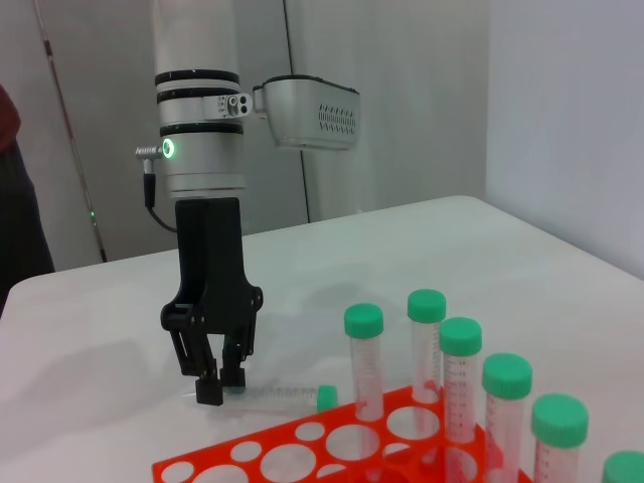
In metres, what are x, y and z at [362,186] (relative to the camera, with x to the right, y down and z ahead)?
(0.096, -0.161, 1.723)

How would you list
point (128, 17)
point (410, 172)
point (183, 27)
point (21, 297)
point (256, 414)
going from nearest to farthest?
point (183, 27) < point (256, 414) < point (21, 297) < point (410, 172) < point (128, 17)

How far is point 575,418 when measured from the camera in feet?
0.762

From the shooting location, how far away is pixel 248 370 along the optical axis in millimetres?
508

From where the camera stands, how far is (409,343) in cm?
52.7

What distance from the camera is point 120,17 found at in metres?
1.877

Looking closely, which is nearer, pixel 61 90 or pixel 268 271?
pixel 268 271

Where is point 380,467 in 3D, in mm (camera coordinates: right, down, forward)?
(27, 118, 322)

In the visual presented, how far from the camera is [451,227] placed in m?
0.768

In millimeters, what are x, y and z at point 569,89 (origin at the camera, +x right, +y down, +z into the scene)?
(258, -166, 662)

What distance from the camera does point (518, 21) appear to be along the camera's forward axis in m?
0.718

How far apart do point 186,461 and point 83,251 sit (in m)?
1.940

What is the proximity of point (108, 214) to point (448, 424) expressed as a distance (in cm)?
195.4

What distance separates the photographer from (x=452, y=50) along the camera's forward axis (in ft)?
3.755

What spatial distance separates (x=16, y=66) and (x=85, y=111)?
223 millimetres

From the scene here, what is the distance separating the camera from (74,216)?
81.02 inches

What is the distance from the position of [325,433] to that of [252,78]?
1852mm

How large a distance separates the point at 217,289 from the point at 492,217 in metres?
0.471

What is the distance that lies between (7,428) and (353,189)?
1.405 meters

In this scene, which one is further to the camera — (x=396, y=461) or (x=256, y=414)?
(x=256, y=414)

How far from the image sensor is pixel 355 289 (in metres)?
0.632

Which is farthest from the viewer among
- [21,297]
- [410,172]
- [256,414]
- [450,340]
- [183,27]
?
[410,172]

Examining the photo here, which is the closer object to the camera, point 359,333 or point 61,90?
point 359,333
